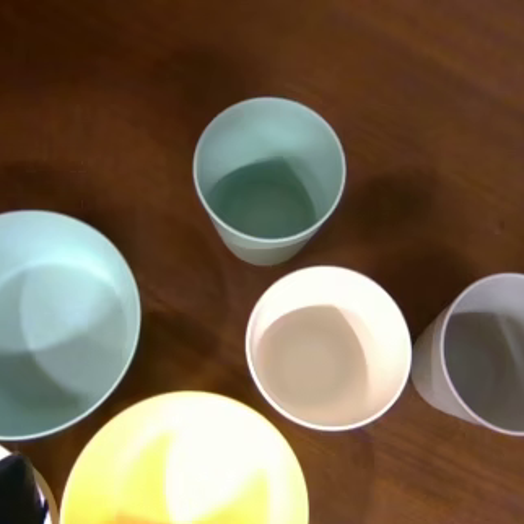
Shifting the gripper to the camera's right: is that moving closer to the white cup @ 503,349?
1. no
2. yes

2.

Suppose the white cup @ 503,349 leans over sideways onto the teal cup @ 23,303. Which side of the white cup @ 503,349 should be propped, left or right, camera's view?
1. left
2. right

1.

